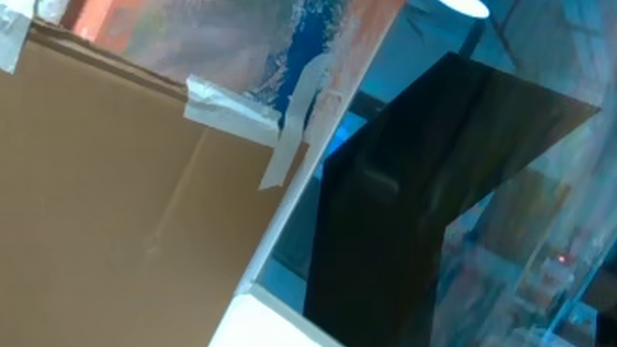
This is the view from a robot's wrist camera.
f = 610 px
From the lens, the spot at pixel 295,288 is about 90.2 centimeters away.
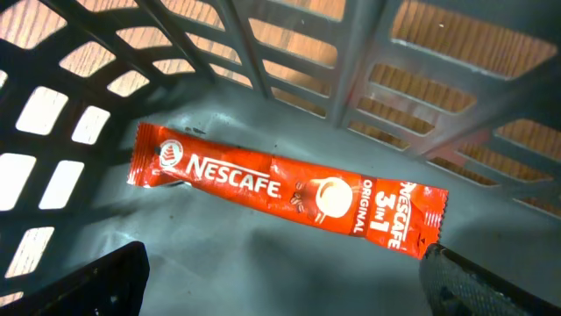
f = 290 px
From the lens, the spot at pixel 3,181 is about 11.3 centimeters away.
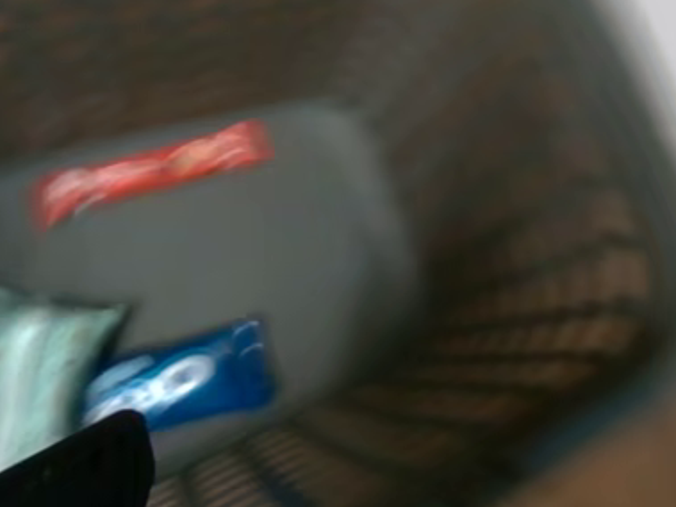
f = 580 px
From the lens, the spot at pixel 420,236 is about 45.9 centimeters away.
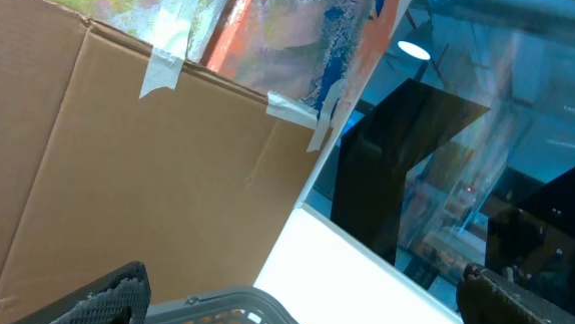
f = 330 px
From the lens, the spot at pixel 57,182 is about 44.6 centimeters away.
